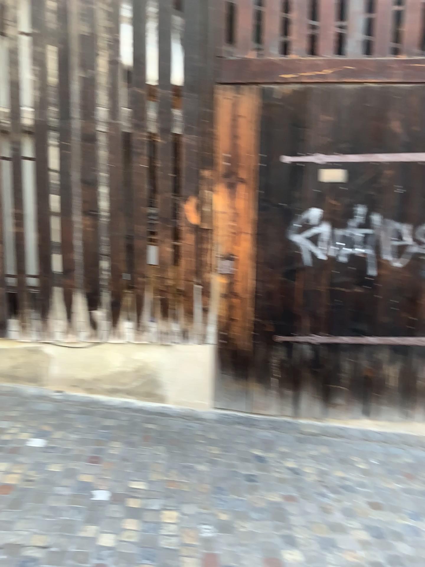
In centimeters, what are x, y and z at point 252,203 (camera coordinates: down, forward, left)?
(-59, 359, -30)

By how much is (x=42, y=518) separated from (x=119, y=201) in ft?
7.25

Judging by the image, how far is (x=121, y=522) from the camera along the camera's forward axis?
2.38 meters

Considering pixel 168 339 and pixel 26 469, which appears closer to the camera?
pixel 26 469

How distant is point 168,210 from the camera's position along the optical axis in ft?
11.9

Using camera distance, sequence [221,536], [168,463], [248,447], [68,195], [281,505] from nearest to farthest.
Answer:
[221,536] → [281,505] → [168,463] → [248,447] → [68,195]

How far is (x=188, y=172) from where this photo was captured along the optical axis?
3584 mm

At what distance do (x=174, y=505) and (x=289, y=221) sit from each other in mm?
2122

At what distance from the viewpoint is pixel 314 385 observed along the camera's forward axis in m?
3.78

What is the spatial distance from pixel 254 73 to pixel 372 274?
68.7 inches

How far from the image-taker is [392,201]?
3.53m

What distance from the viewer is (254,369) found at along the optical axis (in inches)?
149

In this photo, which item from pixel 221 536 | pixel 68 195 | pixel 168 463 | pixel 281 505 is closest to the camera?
pixel 221 536

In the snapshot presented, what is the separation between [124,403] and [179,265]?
3.89 feet

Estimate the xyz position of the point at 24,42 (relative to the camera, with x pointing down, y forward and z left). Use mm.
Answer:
(-1774, 3492, 1400)

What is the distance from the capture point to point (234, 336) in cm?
375

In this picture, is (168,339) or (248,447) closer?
(248,447)

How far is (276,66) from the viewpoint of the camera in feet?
11.3

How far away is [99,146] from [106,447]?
2.18 m

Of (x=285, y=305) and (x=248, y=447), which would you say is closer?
(x=248, y=447)

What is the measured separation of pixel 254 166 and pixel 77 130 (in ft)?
4.49

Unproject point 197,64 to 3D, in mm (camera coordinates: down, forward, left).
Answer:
(-1607, 3486, 121)

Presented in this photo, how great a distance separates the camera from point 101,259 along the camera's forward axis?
370 cm
